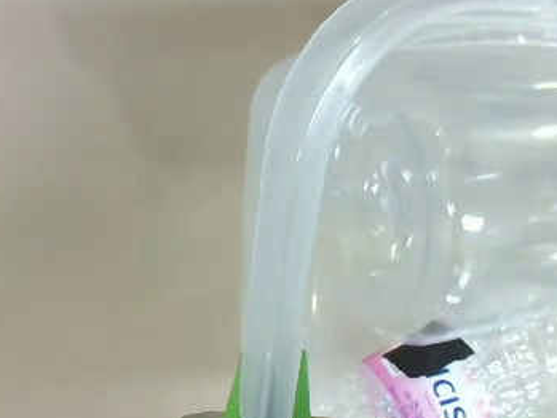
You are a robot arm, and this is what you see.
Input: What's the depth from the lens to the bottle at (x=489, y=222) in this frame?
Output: approximately 23.5 cm
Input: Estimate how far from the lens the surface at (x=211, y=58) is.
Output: approximately 31.0 cm
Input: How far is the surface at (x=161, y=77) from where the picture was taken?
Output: approximately 30.6 cm
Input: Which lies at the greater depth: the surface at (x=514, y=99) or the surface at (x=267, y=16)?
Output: the surface at (x=267, y=16)
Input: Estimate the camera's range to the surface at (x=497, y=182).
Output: approximately 23.0 cm
